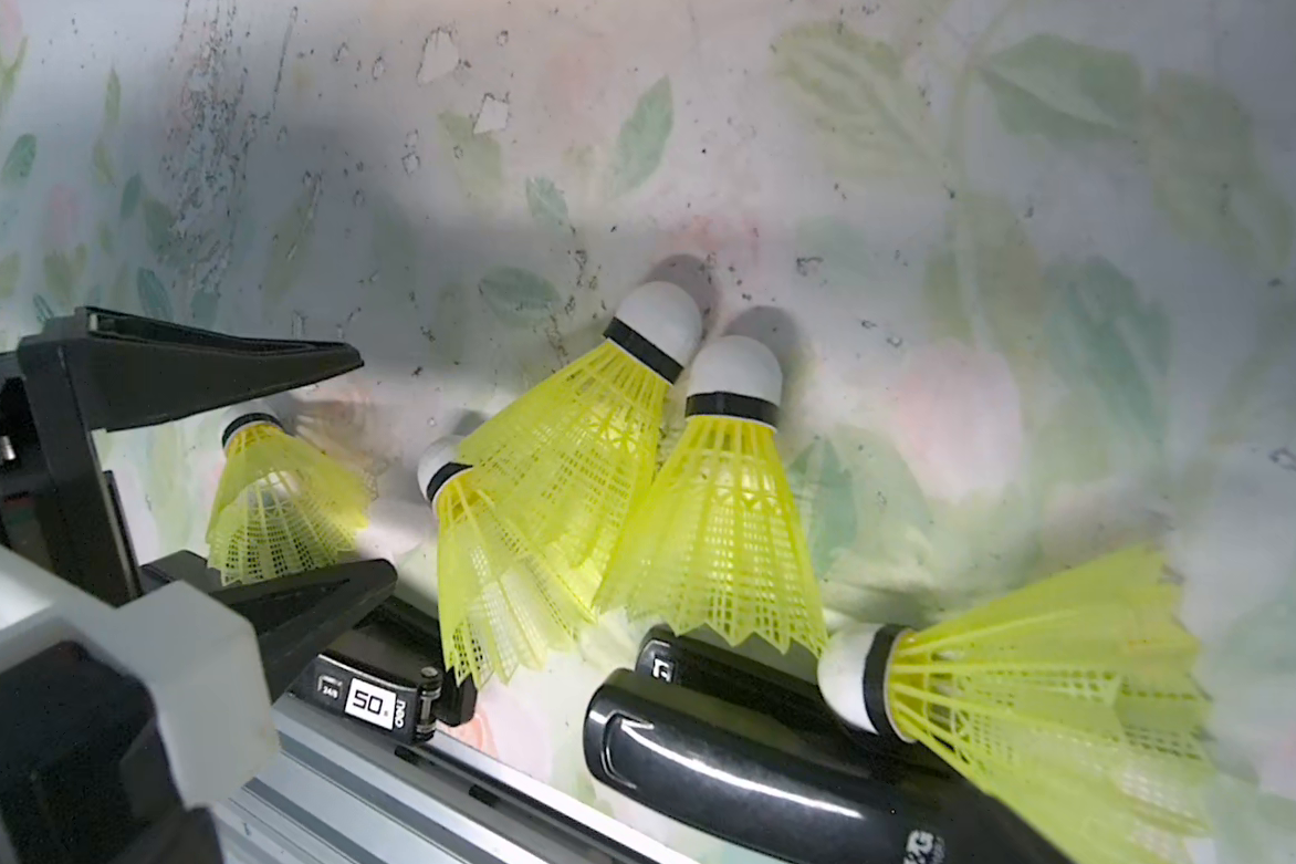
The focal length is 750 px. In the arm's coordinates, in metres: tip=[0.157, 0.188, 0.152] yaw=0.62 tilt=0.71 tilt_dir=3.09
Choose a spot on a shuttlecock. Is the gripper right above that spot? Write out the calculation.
Shuttlecock: pixel (708, 564)
Spot straight below the gripper: (821, 595)
Error right in the image ~ -0.027 m
Error up in the image ~ 0.006 m
Image right, in the arm's axes = (cos(yaw), sin(yaw)) = (cos(0.62), sin(0.62)) = (0.814, 0.581)
Image up, in the arm's axes = (-sin(yaw), cos(yaw)) = (-0.581, 0.814)
Move = error right * image right + error up * image up = -0.027 * (0.814, 0.581) + 0.006 * (-0.581, 0.814) = (-0.025, -0.011) m
New position = tip + move = (0.157, 0.188) + (-0.025, -0.011) = (0.132, 0.177) m
Length of the move = sqrt((-0.025)**2 + (-0.011)**2) = 0.027 m
Lined up (within 0.02 m)? 0.027 >= 0.02, so no
